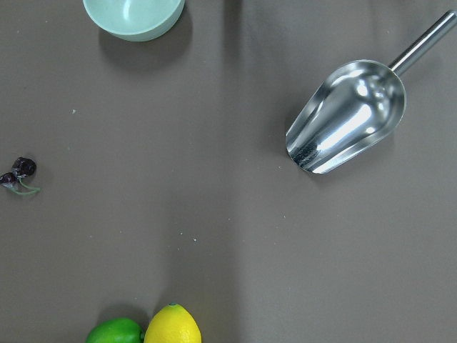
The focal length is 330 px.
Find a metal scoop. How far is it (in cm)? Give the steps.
Position in the image: (358, 106)
Opposite edges: (358, 61), (398, 121)
Span in the image = sqrt((398 - 358)^2 + (121 - 61)^2) = 72 px
Physical span: about 8.6 cm
Depth = focal length * physical span / span in the image = 330 * 8.6 / 72 = 39.4 cm
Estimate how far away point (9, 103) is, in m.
0.476
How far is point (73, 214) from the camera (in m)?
0.449
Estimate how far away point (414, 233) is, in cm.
40.2
